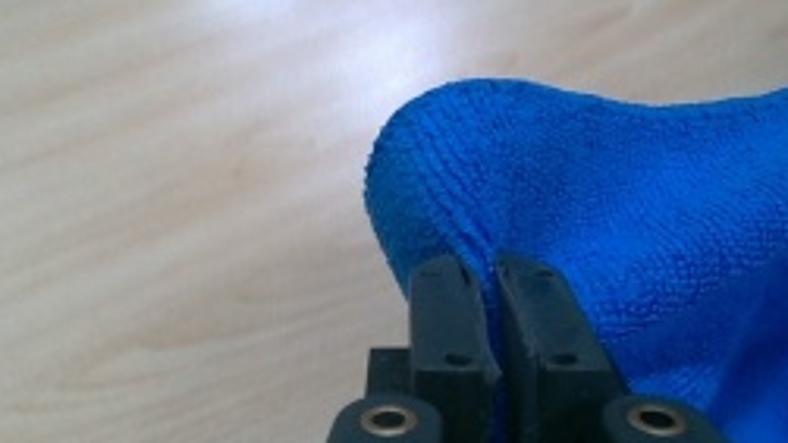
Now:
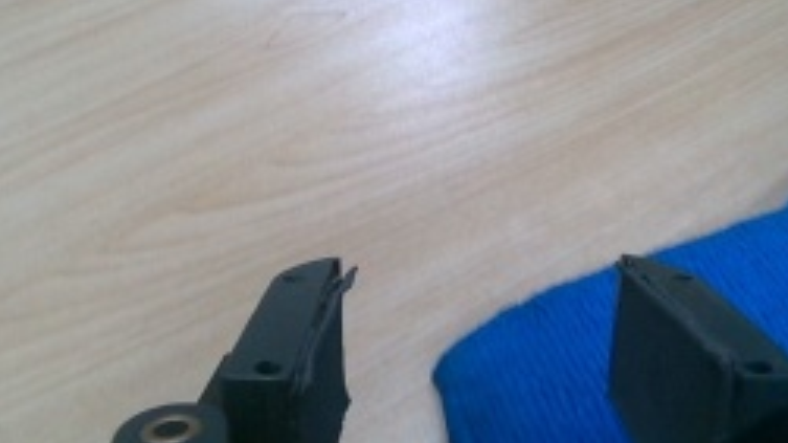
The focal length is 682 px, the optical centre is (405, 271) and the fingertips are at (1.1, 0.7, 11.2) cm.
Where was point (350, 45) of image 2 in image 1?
[317, 176]
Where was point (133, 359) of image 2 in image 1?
out of view
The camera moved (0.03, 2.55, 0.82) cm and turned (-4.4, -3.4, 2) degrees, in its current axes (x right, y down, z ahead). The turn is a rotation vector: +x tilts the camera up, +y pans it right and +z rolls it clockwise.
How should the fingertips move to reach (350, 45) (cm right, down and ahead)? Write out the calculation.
Same point in image 1: (317, 176)
Lens distortion: small
Without the rotation = (317, 176) rotated by (4.4, 3.4, -2) degrees = (353, 125)
Disparity in y = 125 − 45 = 80 px
Pixels from centre = 125 − 271 = -146 px
Depth = (focal length × move down − pixels from centre × move ahead) ÷ disparity = (682 × 2.55 − (-146) × 0.82) ÷ 80 = (1739.1 − (-119.72)) ÷ 80 = 1858.82 ÷ 80 = 23.2 cm
Right of the camera = (x − centre x) × depth ÷ focal length = (350 − 405) × 23.2 ÷ 682 = -1.9 cm
Down from the camera = (y − centre y) × depth ÷ focal length = (45 − 271) × 23.2 ÷ 682 = -7.7 cm
From the fingertips = (right, down, depth) − fingertips = (-1.9, -7.7, 23.2) − (1.1, 0.7, 11.2) = (-3.0, -8.4, 12.0) cm
Would closing now pinch that exact spot? no
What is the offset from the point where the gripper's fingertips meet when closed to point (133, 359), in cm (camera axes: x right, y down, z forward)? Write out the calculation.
Same point in image 1: out of view, so can't triangulate
Depth by eye ≈ 16.4 cm
Right of the camera = (x − centre x) × depth ÷ focal length = (133 − 405) × 16.4 ÷ 682 = -6.5 cm
Down from the camera = (y − centre y) × depth ÷ focal length = (359 − 271) × 16.4 ÷ 682 = 2.1 cm
From the fingertips = (right, down, depth) − fingertips = (-6.5, 2.1, 16.4) − (1.1, 0.7, 11.2) = (-7.6, 1.4, 5.2) cm
Would closing now pinch that exact spot? no
